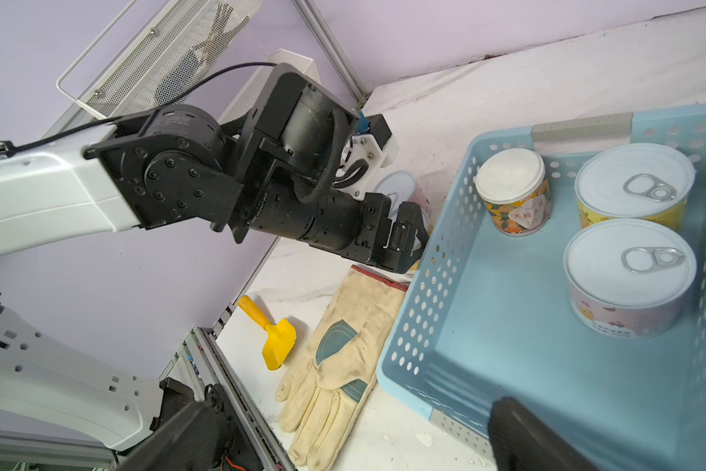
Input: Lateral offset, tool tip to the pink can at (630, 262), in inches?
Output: Right by 8.5 in
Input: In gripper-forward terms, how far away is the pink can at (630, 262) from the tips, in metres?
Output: Roughly 0.138 m
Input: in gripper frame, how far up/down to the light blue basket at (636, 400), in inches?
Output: Down by 4.6 in
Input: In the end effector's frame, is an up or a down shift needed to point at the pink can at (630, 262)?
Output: Down
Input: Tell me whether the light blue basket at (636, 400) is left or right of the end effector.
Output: Right
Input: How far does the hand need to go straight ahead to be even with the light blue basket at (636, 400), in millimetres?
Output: Roughly 97 mm
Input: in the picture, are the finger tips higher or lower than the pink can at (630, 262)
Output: Lower
